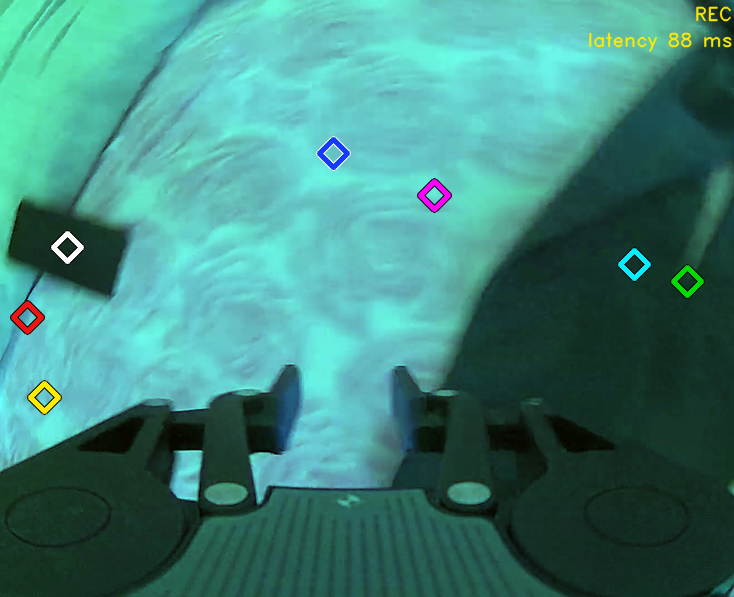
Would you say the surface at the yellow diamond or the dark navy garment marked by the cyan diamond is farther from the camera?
The surface at the yellow diamond.
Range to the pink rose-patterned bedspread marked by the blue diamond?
338 millimeters.
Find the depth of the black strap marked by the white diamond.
362 millimeters.
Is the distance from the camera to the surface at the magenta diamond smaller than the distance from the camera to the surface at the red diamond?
Yes.
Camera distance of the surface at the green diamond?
239 millimeters.
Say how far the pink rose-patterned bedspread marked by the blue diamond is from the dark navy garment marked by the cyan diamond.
256 millimeters.
